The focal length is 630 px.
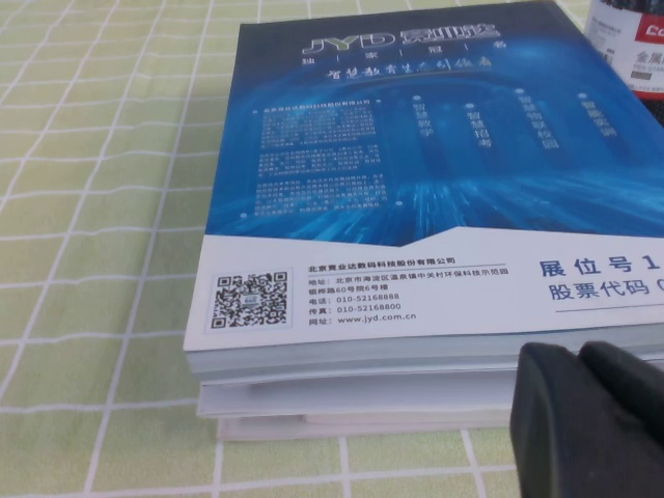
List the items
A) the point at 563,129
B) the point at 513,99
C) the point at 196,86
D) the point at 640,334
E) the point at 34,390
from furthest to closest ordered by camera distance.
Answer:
the point at 196,86, the point at 513,99, the point at 563,129, the point at 34,390, the point at 640,334

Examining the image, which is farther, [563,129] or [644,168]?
[563,129]

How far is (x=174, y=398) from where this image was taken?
266mm

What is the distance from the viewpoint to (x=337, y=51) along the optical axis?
15.04 inches

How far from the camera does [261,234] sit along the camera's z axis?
0.258 m

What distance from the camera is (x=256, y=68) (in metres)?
0.373

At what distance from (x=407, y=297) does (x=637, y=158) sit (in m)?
0.133

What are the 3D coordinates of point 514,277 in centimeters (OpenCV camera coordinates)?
(6.9, 0.7, 23.1)

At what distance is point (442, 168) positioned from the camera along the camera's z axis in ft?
0.932

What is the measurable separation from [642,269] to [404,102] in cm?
15.2

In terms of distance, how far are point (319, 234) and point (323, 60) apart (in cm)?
16.0

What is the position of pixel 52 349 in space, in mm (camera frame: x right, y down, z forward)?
(-125, 42, 290)

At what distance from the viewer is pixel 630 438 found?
79mm

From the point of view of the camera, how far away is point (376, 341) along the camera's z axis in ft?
0.709

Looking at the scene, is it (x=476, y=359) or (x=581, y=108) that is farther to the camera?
(x=581, y=108)

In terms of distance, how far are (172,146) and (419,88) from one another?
17.3 centimetres

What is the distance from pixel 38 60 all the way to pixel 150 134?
176mm

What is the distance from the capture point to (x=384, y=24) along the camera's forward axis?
0.404m

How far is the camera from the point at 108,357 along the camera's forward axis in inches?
11.20

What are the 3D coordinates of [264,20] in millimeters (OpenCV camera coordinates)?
(-57, -219, 583)

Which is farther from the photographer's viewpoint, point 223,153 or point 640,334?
point 223,153

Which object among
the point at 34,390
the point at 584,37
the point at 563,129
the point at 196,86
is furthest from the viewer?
the point at 196,86

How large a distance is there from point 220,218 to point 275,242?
30 mm
